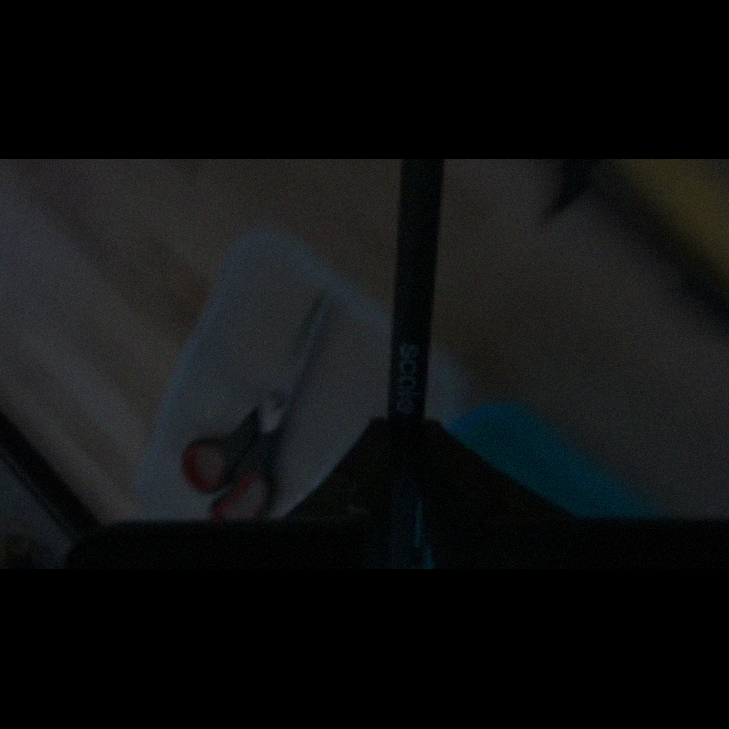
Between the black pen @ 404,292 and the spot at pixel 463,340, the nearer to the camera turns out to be the black pen @ 404,292.
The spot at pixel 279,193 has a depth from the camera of 9.3 inches.
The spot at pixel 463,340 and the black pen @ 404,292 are 5.1 inches apart.
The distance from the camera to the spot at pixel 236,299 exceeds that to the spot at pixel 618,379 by 2.9 inches.
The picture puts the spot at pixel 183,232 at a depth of 10.2 inches.
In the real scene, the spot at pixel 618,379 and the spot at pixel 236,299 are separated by 8.8 inches, point to point.
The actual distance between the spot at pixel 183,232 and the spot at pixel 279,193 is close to 2.9 inches.
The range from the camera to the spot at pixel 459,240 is 7.9 inches.
